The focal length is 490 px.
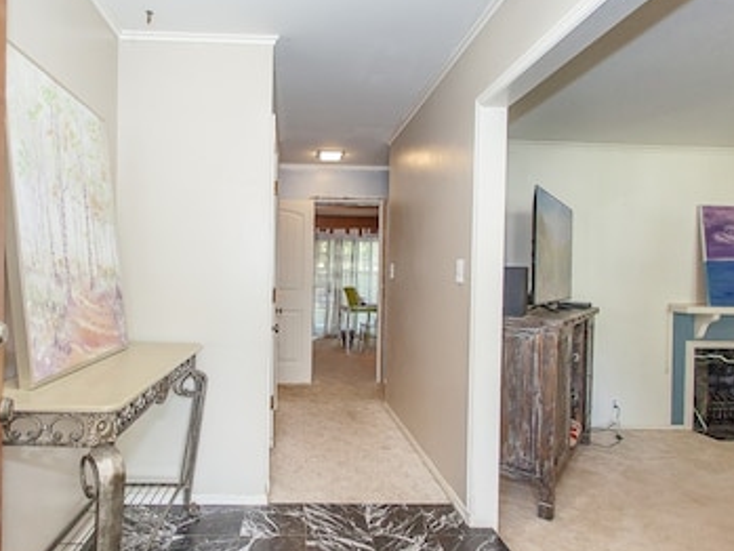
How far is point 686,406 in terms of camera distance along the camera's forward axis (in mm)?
4335

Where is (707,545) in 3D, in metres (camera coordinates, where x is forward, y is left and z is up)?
(2.44, -1.54, -1.25)

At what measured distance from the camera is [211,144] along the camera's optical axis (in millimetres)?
2400

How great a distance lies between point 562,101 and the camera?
334cm

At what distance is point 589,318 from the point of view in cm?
364

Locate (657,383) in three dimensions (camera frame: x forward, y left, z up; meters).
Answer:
(4.36, -2.36, -0.91)

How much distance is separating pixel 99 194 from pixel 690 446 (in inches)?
169

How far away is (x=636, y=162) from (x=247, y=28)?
3.51 metres

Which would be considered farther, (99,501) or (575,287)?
(575,287)

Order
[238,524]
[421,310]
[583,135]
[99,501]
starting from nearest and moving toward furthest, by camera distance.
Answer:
1. [99,501]
2. [238,524]
3. [421,310]
4. [583,135]

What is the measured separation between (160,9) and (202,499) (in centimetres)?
239

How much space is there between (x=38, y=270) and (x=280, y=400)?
349 cm

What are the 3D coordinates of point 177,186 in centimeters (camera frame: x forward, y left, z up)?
(237, 98, 45)

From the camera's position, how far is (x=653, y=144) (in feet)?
14.3

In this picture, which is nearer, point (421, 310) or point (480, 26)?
point (480, 26)

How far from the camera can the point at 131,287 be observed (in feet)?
7.67

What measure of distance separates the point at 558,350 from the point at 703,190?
112 inches

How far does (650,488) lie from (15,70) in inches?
145

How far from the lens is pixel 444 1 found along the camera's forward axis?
2.19m

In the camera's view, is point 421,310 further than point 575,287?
No

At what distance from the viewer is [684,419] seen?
171 inches

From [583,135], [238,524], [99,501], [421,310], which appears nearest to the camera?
[99,501]

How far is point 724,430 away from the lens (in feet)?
14.2
